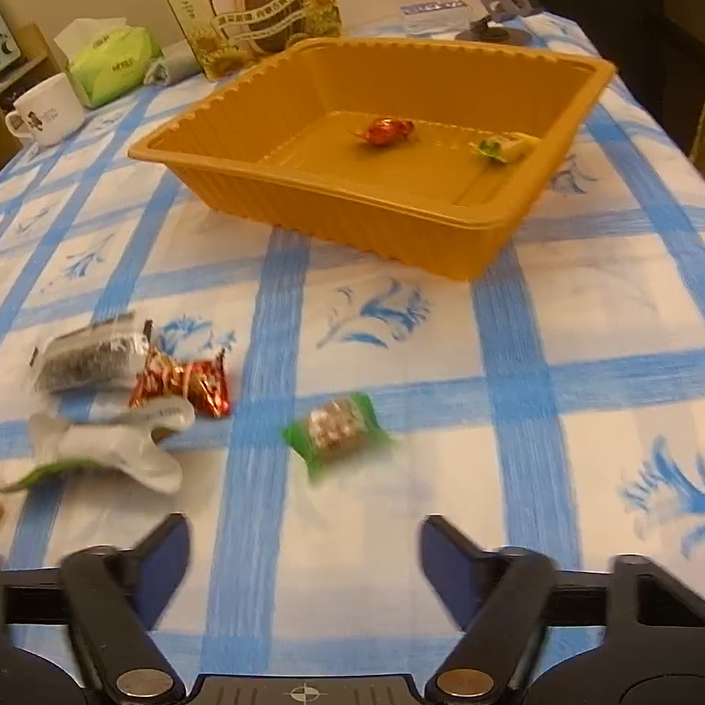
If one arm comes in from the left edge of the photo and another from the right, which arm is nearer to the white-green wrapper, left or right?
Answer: Left.
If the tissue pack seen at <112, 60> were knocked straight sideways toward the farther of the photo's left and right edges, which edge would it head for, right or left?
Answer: Right.
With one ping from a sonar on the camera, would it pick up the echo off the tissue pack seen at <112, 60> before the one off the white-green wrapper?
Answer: No.
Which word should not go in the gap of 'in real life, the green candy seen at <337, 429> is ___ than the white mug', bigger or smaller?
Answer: Bigger.
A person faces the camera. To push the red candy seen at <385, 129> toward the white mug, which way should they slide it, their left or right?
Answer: Right.
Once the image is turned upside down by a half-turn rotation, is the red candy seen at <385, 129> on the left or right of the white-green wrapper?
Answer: Left.
